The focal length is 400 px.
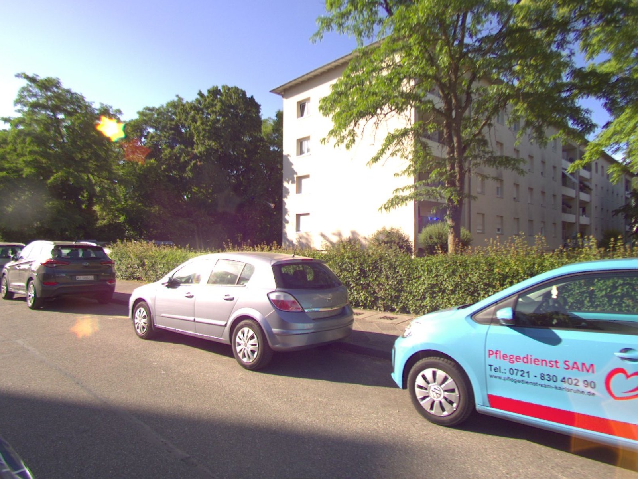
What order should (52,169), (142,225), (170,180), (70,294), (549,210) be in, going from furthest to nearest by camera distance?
(549,210)
(170,180)
(142,225)
(52,169)
(70,294)

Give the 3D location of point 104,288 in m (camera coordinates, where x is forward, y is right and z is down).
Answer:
(9.88, -5.44, 1.22)

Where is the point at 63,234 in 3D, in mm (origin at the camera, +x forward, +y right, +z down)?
(28553, -18837, -344)

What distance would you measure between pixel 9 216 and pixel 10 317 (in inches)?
785

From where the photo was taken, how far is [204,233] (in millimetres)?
32080

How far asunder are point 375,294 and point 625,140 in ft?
51.8

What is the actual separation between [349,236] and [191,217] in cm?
1958

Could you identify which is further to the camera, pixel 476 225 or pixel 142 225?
pixel 142 225

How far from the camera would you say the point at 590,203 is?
1992 inches

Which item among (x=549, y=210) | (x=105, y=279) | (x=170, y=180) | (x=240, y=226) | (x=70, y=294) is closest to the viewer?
(x=70, y=294)

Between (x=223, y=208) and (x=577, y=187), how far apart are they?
39451 millimetres

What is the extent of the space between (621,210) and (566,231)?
90.0 feet

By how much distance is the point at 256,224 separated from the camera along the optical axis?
34865 millimetres

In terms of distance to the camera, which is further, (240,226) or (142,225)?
(240,226)

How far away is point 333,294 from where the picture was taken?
17.5ft

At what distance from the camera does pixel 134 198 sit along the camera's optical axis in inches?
1281

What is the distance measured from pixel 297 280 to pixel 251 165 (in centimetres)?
3713

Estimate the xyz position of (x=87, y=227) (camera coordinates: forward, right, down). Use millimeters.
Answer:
(28985, -17278, -879)

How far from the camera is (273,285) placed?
4914mm

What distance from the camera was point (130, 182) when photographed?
3023 centimetres

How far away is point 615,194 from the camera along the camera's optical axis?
60.4 metres

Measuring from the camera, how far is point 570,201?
46.5 m

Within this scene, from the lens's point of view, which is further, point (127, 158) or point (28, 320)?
point (127, 158)
